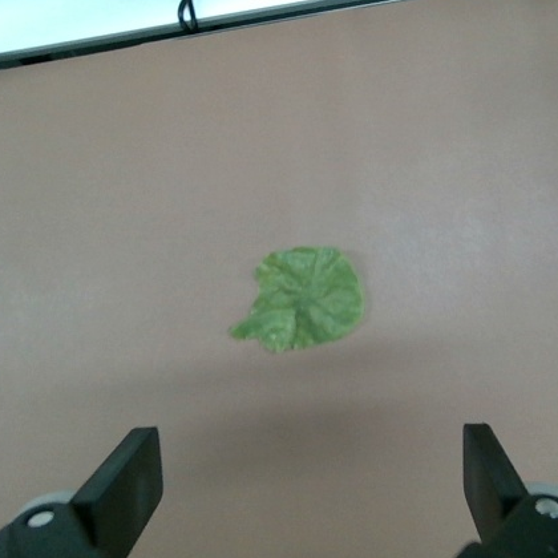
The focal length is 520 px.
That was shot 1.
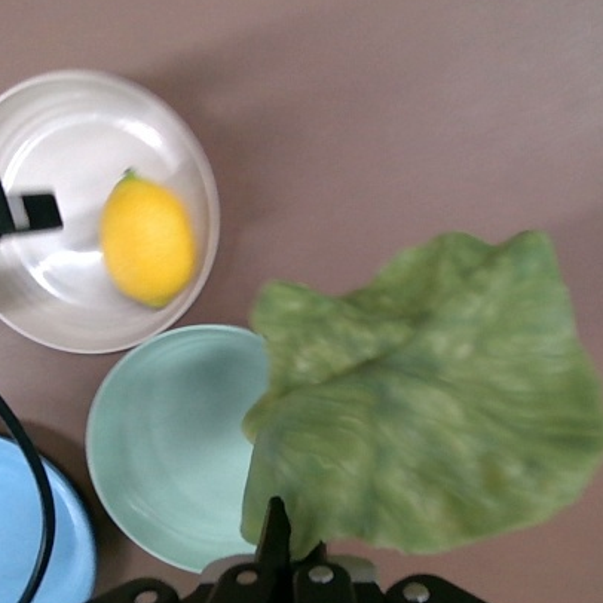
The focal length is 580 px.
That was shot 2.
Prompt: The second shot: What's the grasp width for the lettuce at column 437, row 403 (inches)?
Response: 3.6 inches

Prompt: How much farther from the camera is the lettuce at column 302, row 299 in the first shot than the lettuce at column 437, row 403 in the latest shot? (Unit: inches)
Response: 15.3 inches

